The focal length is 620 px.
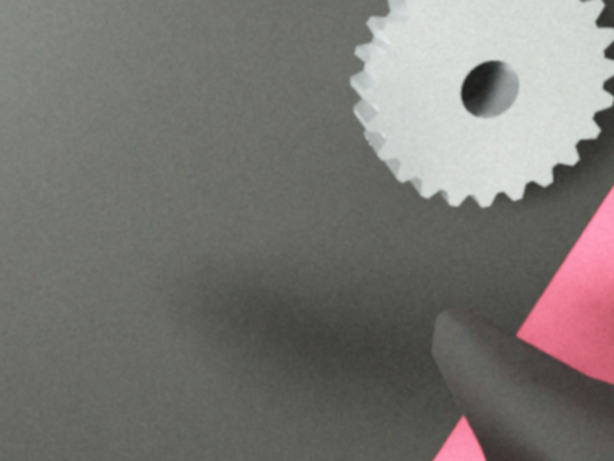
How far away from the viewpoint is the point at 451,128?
15.2 cm

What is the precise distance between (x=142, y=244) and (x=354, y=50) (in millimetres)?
80

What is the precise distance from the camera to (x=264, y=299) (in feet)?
0.619

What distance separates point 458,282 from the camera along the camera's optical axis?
0.192 metres

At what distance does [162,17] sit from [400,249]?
0.092m

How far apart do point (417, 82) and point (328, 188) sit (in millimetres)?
42

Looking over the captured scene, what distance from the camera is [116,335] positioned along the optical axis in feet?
0.620

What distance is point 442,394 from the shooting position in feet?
0.680

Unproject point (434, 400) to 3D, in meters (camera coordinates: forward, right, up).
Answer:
(0.208, 0.041, -0.055)

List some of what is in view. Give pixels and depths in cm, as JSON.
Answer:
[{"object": "gear", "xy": [515, 93], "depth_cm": 15.1}]

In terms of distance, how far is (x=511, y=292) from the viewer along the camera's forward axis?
0.195m

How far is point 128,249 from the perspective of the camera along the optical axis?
0.178 m

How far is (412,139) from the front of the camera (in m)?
0.152

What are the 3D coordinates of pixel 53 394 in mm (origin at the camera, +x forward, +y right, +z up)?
(196, -82, -53)
